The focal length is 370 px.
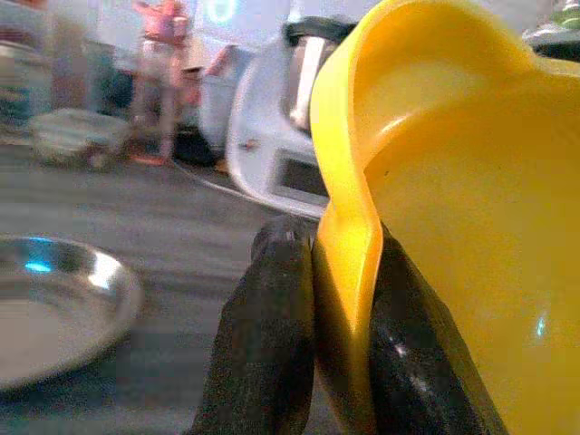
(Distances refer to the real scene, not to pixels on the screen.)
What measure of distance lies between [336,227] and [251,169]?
1.668 ft

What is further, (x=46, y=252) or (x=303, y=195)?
(x=303, y=195)

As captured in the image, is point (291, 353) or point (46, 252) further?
point (46, 252)

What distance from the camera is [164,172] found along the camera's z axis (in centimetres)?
59.5

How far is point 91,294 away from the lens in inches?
10.66

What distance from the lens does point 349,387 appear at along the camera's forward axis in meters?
0.063

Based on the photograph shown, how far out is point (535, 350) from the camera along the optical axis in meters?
0.135

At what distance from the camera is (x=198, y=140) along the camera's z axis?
70.2 cm

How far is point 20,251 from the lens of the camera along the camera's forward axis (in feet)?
0.935

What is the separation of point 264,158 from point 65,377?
411 millimetres

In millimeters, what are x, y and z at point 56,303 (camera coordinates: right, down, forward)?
(-169, 66, 264)

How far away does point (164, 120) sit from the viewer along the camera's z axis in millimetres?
648

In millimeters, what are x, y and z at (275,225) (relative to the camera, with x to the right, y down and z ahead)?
(-3, 3, 83)

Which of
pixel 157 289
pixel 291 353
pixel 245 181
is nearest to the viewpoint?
pixel 291 353

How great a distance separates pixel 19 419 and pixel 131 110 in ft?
1.723

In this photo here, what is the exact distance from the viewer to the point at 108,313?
0.253m

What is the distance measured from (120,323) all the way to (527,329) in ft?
0.758

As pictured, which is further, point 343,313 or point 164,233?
point 164,233

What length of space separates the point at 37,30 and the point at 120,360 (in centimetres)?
53.0

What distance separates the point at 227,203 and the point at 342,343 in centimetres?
50.1

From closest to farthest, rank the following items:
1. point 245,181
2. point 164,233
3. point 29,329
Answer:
point 29,329 < point 164,233 < point 245,181

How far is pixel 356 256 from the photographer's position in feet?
0.206

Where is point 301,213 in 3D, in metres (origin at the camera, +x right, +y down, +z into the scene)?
(0.016, 0.002, 0.566)
